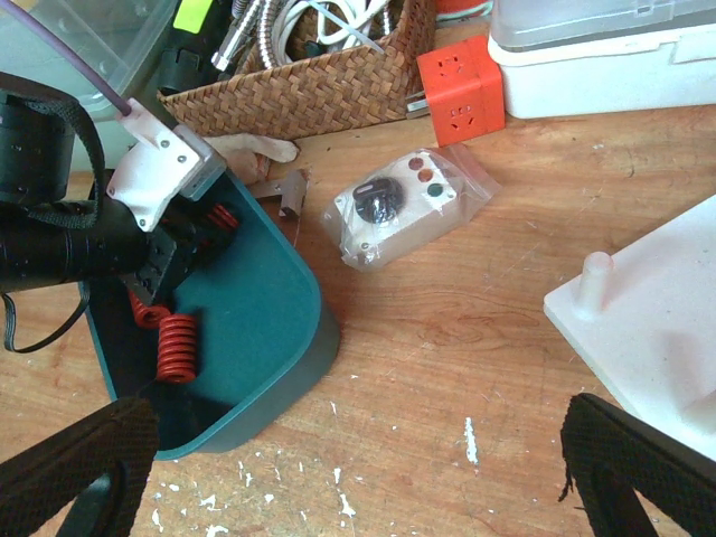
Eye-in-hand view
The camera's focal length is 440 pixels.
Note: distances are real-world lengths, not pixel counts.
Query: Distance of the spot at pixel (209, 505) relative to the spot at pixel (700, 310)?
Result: 34.1 cm
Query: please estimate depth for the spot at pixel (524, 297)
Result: 30.3 cm
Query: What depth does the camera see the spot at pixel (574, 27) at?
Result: 29.0 cm
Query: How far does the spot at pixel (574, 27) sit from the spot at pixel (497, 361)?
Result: 23.1 cm
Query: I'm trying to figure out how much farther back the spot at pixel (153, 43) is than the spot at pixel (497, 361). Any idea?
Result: 15.6 cm
